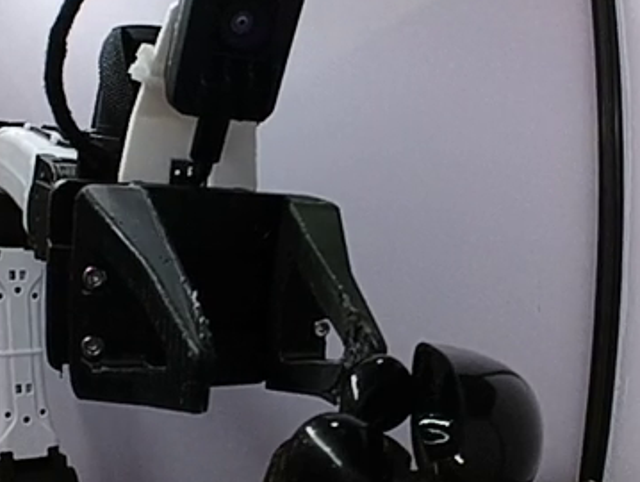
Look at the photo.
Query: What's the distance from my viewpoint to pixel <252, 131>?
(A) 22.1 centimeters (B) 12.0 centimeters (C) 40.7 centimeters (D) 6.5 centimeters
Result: A
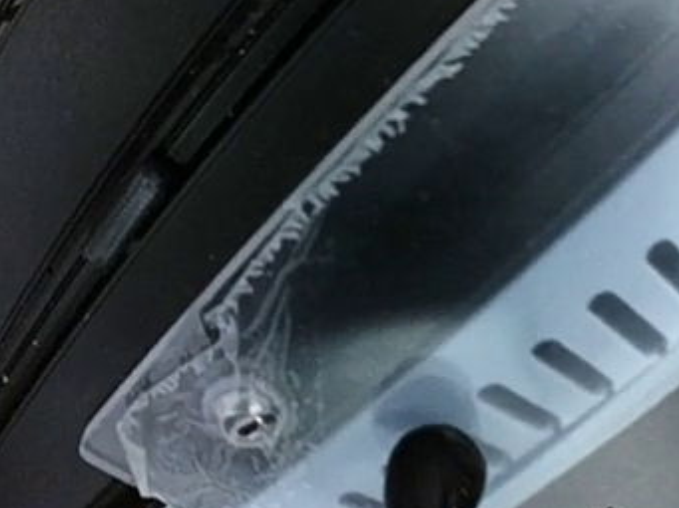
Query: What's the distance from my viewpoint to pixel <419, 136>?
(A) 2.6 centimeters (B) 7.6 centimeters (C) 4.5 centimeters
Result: B
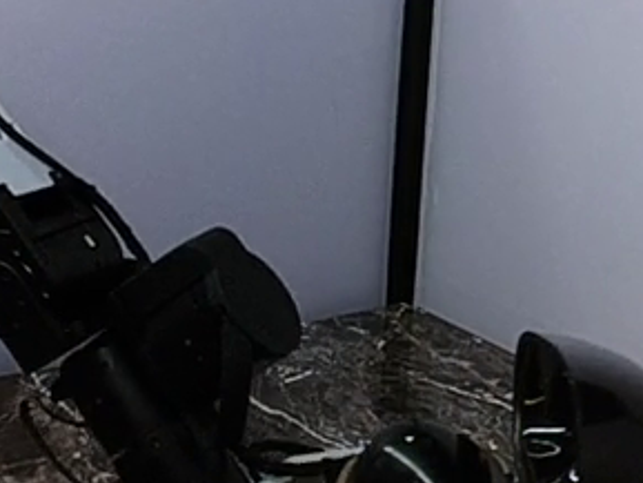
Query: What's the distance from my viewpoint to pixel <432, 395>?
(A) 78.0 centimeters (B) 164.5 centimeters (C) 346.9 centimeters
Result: A
